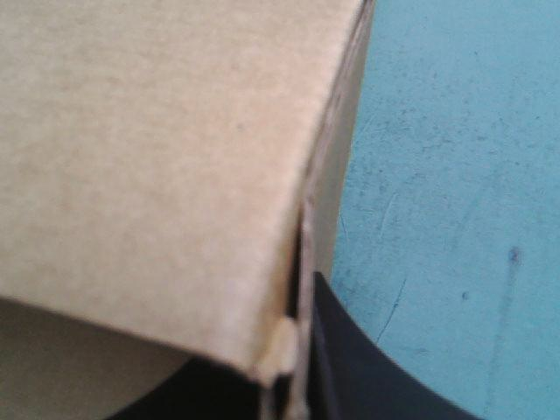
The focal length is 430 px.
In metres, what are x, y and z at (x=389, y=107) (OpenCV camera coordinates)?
(0.076, -0.057, 0.297)

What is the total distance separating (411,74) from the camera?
30.6 centimetres

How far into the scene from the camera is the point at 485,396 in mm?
216

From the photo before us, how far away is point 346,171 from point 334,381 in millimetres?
216

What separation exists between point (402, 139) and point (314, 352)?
0.23 m

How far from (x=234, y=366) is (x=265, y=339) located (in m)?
0.01

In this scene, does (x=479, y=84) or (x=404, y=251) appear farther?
(x=479, y=84)

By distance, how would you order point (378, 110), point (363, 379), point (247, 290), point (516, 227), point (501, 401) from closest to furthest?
point (363, 379) → point (247, 290) → point (501, 401) → point (516, 227) → point (378, 110)

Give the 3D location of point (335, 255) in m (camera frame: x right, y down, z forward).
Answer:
(0.033, 0.039, 0.255)

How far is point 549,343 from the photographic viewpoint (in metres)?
0.22

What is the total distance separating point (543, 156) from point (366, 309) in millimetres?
147

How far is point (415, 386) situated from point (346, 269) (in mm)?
183

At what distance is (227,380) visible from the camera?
71mm

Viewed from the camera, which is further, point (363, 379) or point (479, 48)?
point (479, 48)

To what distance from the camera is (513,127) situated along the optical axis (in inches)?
11.02

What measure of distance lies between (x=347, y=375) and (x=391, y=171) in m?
0.22

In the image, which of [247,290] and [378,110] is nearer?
[247,290]

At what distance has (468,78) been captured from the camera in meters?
0.30

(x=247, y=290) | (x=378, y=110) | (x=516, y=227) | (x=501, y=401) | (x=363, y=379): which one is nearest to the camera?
(x=363, y=379)

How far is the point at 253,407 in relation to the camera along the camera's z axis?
63 mm

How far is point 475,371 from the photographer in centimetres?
22.2

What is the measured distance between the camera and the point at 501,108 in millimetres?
287

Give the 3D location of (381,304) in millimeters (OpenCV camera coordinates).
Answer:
(57, 63, 241)
